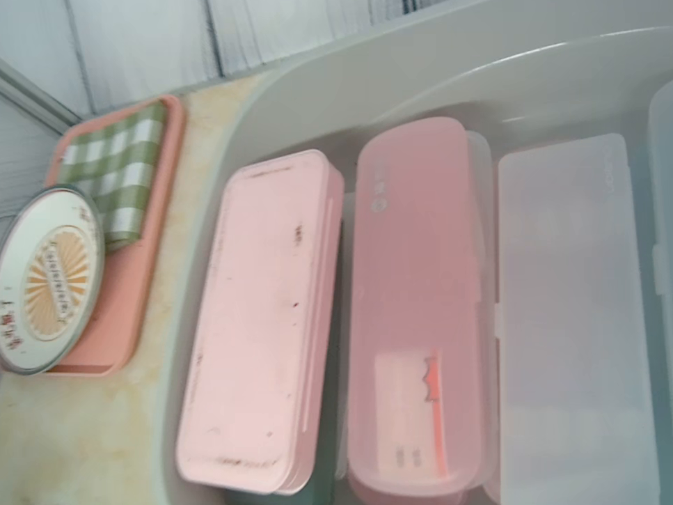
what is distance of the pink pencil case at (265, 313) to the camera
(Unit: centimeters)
Depth: 27.8 cm.

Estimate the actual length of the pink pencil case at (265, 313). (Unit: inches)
around 7.5 in

